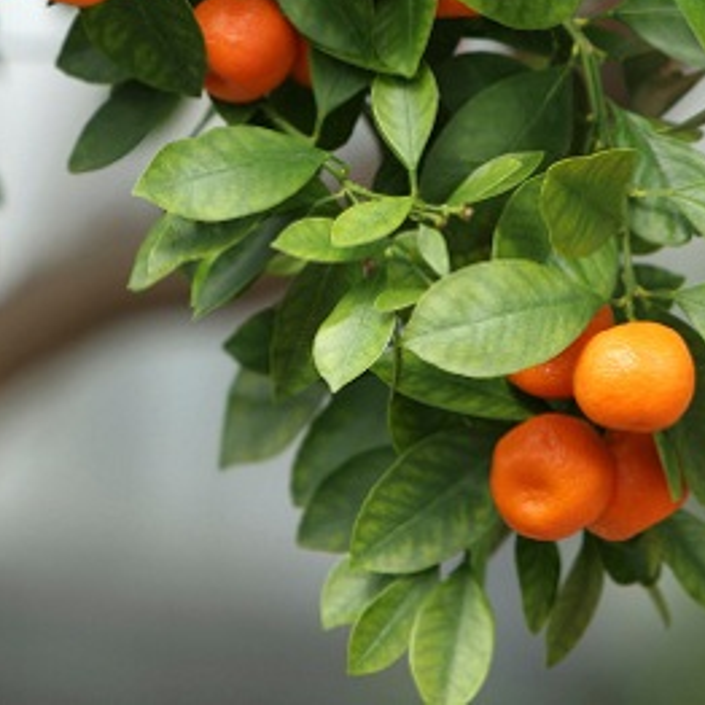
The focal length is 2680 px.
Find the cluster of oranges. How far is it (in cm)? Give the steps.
Pixel: (604, 434)
Edges: (515, 528), (684, 343)
Apparent span = sqrt((684 - 515)^2 + (528 - 343)^2) = 251 px
True span: about 7.8 cm
Depth = focal length * true span / apparent span = 2680 * 7.8 / 251 = 83.3 cm
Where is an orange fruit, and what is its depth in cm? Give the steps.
Pixel: (550, 477)
Edges: (520, 534), (579, 421)
Apparent span = sqrt((579 - 520)^2 + (534 - 421)^2) = 127 px
True span: about 4.0 cm
Depth = focal length * true span / apparent span = 2680 * 4.0 / 127 = 84.4 cm
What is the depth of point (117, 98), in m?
0.953
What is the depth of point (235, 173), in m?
0.852
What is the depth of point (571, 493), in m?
0.827
